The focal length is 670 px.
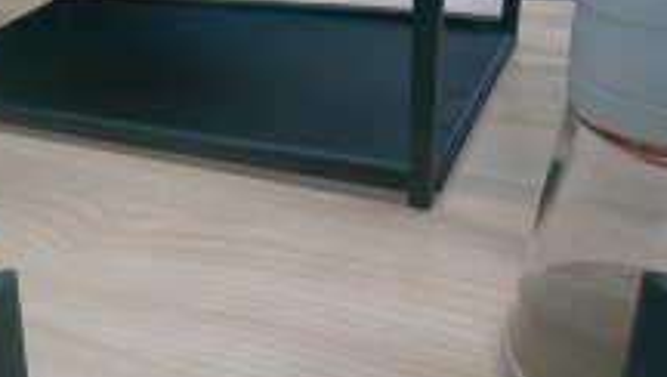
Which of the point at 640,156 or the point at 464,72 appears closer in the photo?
the point at 640,156

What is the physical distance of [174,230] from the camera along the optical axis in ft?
0.974

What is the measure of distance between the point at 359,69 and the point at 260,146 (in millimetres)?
109

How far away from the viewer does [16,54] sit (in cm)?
48.4

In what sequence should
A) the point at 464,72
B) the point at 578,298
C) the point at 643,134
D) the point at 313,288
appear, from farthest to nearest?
the point at 464,72, the point at 313,288, the point at 578,298, the point at 643,134

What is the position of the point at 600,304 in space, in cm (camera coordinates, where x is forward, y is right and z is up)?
(18.3, 7.0, -3.1)

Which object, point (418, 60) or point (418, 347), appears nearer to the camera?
point (418, 347)

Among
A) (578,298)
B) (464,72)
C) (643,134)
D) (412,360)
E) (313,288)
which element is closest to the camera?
(643,134)

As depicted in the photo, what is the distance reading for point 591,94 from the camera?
0.164 metres

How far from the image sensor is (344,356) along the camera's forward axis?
228 millimetres

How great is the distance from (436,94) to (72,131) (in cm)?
22.0

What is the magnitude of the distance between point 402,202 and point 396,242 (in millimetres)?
31

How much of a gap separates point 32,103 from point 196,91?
0.101 metres

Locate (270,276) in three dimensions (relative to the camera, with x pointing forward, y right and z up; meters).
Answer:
(0.267, -0.026, -0.036)

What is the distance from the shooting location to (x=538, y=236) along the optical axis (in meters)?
0.198

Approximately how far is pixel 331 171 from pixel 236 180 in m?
0.047

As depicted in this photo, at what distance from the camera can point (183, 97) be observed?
0.401m

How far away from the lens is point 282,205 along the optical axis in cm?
31.1

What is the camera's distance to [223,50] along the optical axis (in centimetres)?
46.2

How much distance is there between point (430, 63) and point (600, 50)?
118mm

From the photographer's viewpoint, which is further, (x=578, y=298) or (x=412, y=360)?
(x=412, y=360)

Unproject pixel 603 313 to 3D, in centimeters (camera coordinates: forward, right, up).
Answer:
(18.4, 7.1, -3.4)

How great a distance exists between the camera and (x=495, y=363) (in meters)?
0.224
